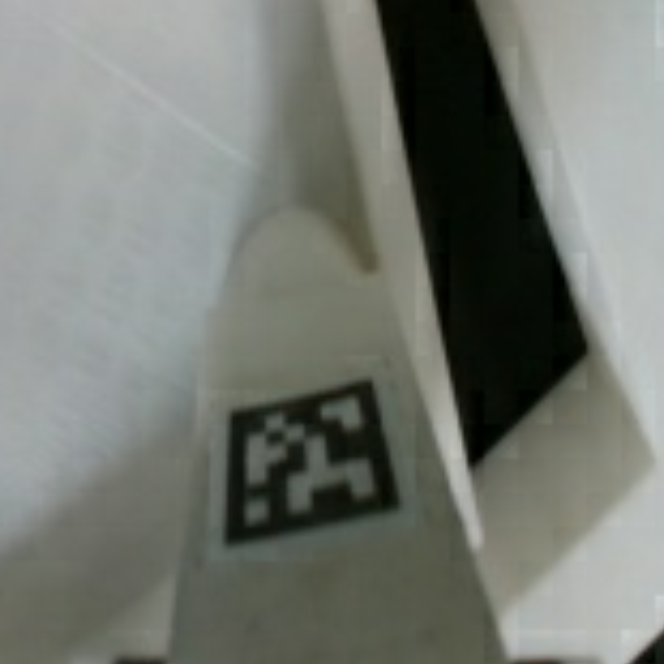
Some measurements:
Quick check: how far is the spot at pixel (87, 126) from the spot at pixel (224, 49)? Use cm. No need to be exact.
Approximately 3 centimeters.
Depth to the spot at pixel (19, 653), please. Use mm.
Approximately 158 millimeters.
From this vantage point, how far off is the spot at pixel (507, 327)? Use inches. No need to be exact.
Approximately 6 inches.
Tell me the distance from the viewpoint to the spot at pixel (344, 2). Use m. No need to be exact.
Approximately 0.12 meters.
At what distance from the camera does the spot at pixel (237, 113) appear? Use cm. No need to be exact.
Approximately 14 centimeters.
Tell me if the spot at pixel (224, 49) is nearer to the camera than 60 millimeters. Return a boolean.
False
